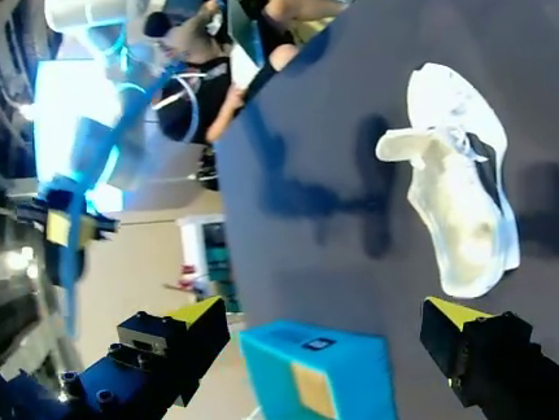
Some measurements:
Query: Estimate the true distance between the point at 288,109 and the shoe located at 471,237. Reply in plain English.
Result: The shoe located at 471,237 lies at a distance from the point at 288,109 of about 20.2 inches.
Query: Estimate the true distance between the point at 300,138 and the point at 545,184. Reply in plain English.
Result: The point at 545,184 lies at a distance from the point at 300,138 of about 19.4 inches.
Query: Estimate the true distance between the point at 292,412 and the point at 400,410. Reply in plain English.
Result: The point at 400,410 lies at a distance from the point at 292,412 of about 14.8 inches.
